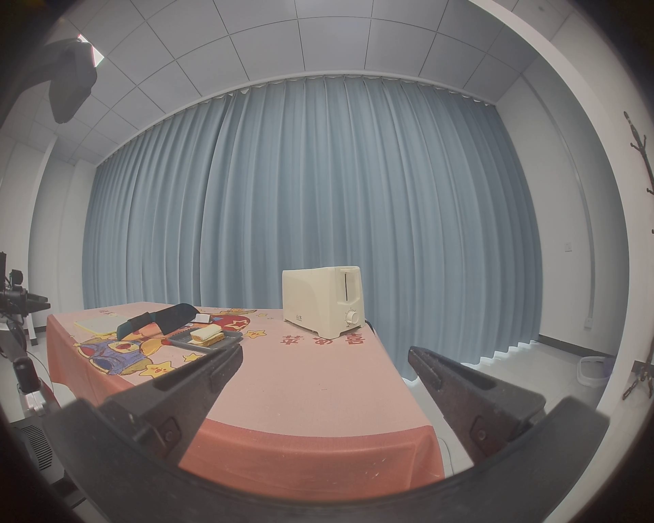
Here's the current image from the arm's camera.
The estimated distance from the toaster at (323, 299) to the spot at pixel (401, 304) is 0.985 meters.
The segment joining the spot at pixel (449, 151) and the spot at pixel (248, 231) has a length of 1.800 meters.
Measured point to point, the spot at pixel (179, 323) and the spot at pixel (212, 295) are 0.948 meters apart.
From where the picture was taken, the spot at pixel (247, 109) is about 1.295 meters away.
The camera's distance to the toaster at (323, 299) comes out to 0.388 meters.
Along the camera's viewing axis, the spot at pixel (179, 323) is 0.394 meters out.
